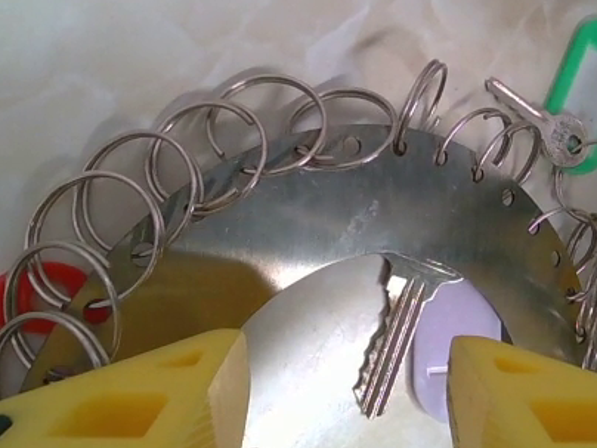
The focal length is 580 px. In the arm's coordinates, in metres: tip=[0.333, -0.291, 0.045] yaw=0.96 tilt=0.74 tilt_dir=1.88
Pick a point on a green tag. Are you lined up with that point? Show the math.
Green tag: at (593, 85)
Spot straight below the gripper: (278, 329)
Gap right in the picture ≈ 0.093 m
Gap up in the picture ≈ 0.062 m
Picture right, in the arm's axes = (cos(yaw), sin(yaw)) = (cos(0.96), sin(0.96)) = (0.574, 0.819)
Picture up, in the arm's axes = (-sin(yaw), cos(yaw)) = (-0.819, 0.574)
Move = gap right * picture right + gap up * picture up = 0.093 * (0.574, 0.819) + 0.062 * (-0.819, 0.574) = (0.003, 0.112) m
Target = tip + move = (0.333, -0.291) + (0.003, 0.112) = (0.336, -0.179) m
Length of the move = sqrt(0.003^2 + 0.112^2) = 0.112 m
Lined up (within 0.02 m)? 0.112 >= 0.02, so no
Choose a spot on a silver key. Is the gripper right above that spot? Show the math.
Silver key: at (415, 278)
Spot straight below the gripper: (278, 329)
Gap right in the picture ≈ 0.033 m
Gap up in the picture ≈ 0.009 m
Picture right, in the arm's axes = (cos(yaw), sin(yaw)) = (cos(0.96), sin(0.96)) = (0.574, 0.819)
Picture up, in the arm's axes = (-sin(yaw), cos(yaw)) = (-0.819, 0.574)
Move = gap right * picture right + gap up * picture up = 0.033 * (0.574, 0.819) + 0.009 * (-0.819, 0.574) = (0.012, 0.032) m
Target = tip + move = (0.333, -0.291) + (0.012, 0.032) = (0.345, -0.259) m
Length of the move = sqrt(0.012^2 + 0.032^2) = 0.034 m
Lined up (within 0.02 m)? 0.034 >= 0.02, so no
